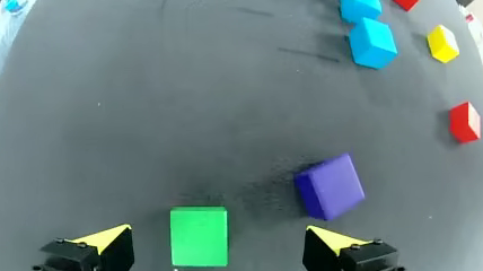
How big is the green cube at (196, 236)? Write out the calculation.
Physical size ≈ 3.0 cm
Opposite edges: (170, 236), (227, 236)
Size in the image = 227 − 170 = 57 px
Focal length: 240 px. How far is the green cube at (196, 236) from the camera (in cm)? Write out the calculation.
Distance from the camera = focal length × physical size / size in the image = 240 × 3.0 / 57 = 12.6 cm
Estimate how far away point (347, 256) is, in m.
0.066
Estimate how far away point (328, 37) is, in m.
0.175
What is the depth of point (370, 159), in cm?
15.5
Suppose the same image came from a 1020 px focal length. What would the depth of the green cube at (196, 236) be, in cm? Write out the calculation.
Distance from the camera = focal length × physical size / size in the image = 1020 × 3.0 / 57 = 53.7 cm
